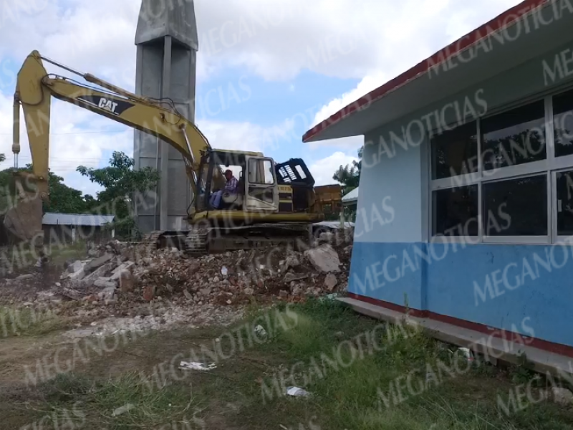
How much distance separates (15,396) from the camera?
4.35 meters

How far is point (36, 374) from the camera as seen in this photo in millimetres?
5055

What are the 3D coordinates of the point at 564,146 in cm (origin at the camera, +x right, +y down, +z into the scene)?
(248, -61, 451)

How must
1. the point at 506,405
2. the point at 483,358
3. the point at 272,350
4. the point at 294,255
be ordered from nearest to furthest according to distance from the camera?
the point at 506,405, the point at 483,358, the point at 272,350, the point at 294,255

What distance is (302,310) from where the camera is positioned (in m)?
7.66

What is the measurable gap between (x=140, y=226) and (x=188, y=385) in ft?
59.3

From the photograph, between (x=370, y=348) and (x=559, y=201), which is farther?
(x=370, y=348)

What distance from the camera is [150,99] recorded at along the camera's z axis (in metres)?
12.9

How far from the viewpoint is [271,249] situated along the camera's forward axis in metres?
11.8

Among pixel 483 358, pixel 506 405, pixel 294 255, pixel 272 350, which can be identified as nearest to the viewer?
pixel 506 405

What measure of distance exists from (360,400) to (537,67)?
3405 millimetres

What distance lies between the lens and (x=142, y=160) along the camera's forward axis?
2188 cm

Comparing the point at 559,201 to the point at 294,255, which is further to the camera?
the point at 294,255

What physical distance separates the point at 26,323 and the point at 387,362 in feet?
17.7

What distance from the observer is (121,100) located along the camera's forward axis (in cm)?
1209

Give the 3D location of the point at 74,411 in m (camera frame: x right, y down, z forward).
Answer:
(-1.67, 1.55, 4.00)

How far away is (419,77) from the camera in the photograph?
5.06 metres

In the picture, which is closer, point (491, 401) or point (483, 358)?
point (491, 401)

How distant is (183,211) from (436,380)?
60.9 ft

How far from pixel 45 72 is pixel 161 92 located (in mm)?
11235

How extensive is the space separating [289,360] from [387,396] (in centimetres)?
144

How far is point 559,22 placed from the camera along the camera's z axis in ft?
12.8

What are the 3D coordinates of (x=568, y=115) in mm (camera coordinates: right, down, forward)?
(2512, -891, 4508)
